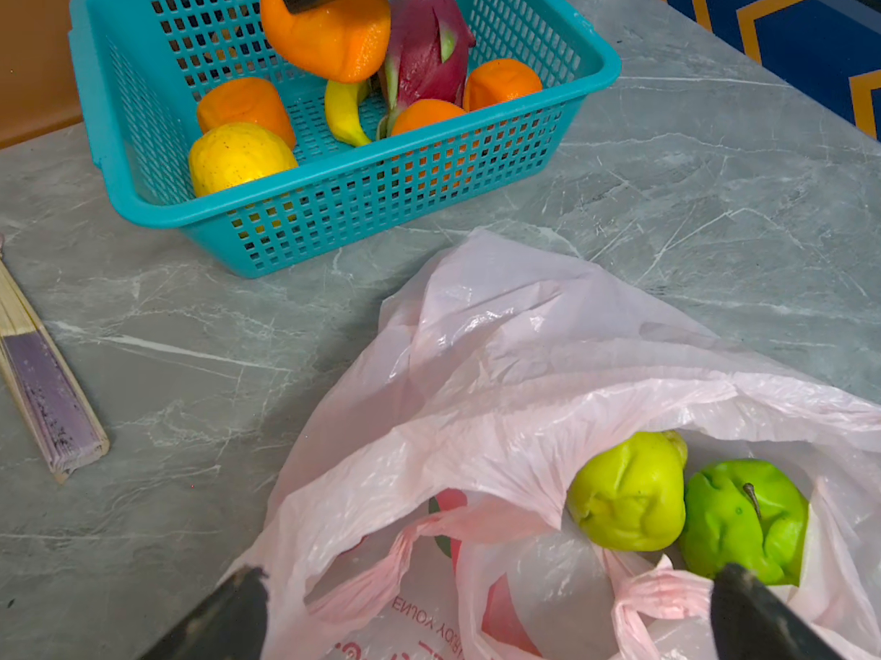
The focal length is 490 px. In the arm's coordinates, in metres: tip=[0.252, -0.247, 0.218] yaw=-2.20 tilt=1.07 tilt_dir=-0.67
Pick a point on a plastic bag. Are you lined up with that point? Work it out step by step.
Plastic bag: at (423, 609)
Going straight down, the gripper lands at: (460, 638)
Error right in the image ≈ -0.019 m
Error up in the image ≈ 0.016 m
Image right, in the arm's axes = (cos(yaw), sin(yaw)) = (cos(-2.20), sin(-2.20)) = (-0.589, -0.808)
Image up, in the arm's axes = (-sin(yaw), cos(yaw)) = (0.808, -0.589)
Move = error right × image right + error up × image up = -0.019 × (-0.589, -0.808) + 0.016 × (0.808, -0.589) = (0.024, 0.006) m
Target = tip + move = (0.252, -0.247) + (0.024, 0.006) = (0.276, -0.241) m
Length of the move = √(0.024² + 0.006²) = 0.025 m
Lined up (within 0.02 m)? 0.025 ≥ 0.02, so no
